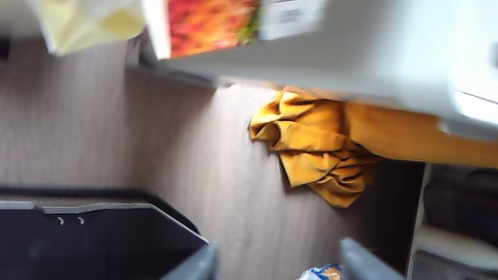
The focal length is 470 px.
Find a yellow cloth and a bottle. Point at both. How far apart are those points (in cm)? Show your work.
Yellow cloth: pixel (303, 127), depth ≈ 113.8 cm
Bottle: pixel (470, 251), depth ≈ 115.8 cm
Gap in the image plane ≈ 51.4 cm
Depth gap = 115.8 − 113.8 = 2.0 cm
Distance = √(gap in the image plane² + depth gap²) = √(51.4² + 2.0²) = 51.4 cm
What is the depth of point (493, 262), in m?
1.11
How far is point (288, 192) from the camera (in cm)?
117.3
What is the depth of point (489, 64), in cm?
37.3
